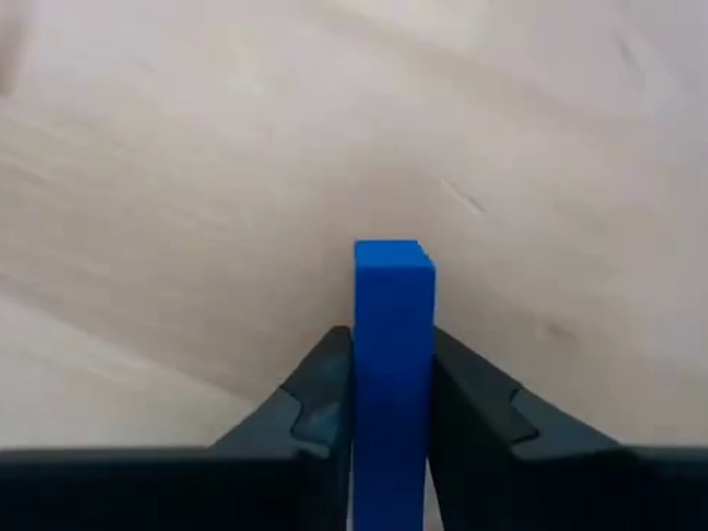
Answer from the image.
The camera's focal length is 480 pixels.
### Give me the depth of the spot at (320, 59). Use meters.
Approximately 0.109 m.

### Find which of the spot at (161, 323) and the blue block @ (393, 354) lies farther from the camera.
Farther: the spot at (161, 323)

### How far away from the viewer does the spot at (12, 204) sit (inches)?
Somewhere near 4.6 in.

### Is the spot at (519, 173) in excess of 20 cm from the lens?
No.

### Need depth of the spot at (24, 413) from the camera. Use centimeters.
Looks like 12.6 cm.

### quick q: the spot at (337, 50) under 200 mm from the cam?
Yes.

